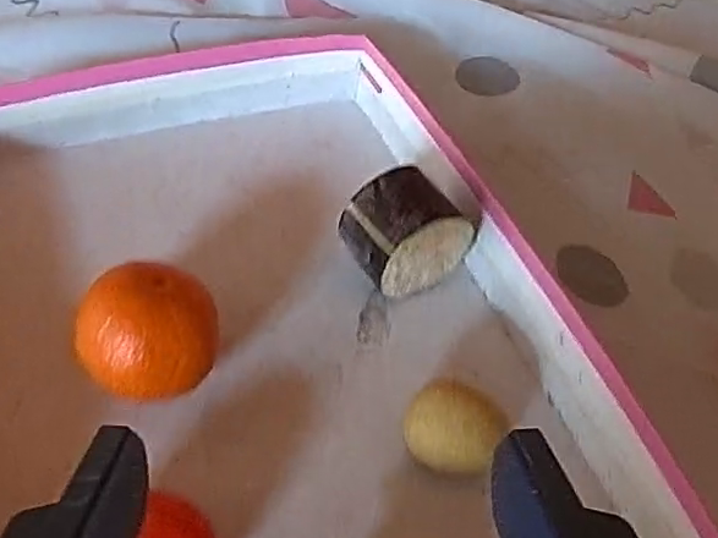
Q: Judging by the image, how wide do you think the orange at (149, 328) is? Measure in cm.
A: ~3.7cm.
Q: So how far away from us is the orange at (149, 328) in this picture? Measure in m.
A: ~0.181m.
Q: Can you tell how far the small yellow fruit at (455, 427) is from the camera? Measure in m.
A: ~0.187m.
